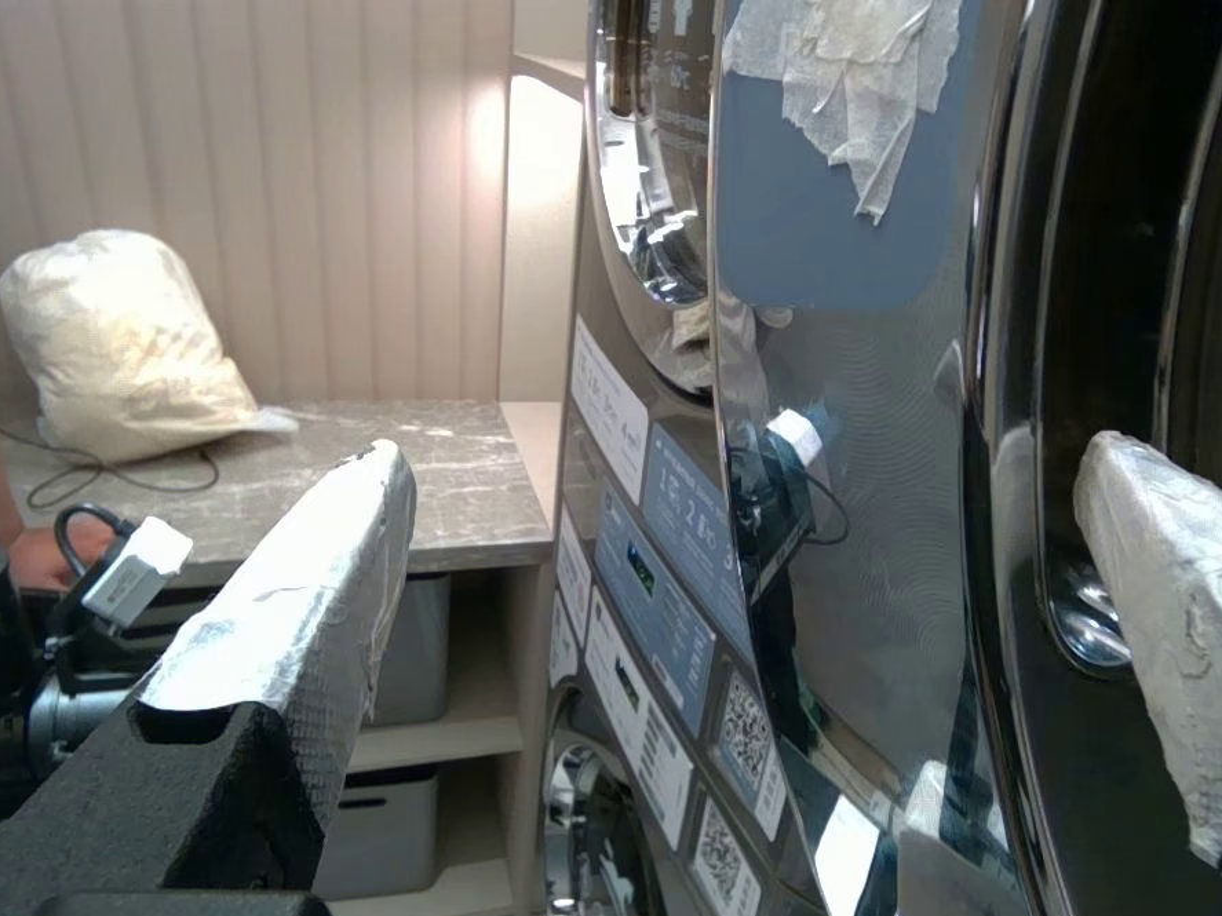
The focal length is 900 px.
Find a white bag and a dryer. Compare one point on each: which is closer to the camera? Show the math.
White bag: at (141, 383), depth ≈ 124.5 cm
Dryer: at (674, 851), depth ≈ 79.5 cm
Comparison: 79.5 < 124.5
Closer to the camera: dryer
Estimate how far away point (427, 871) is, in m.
1.658
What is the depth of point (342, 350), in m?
1.580
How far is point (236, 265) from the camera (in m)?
1.464
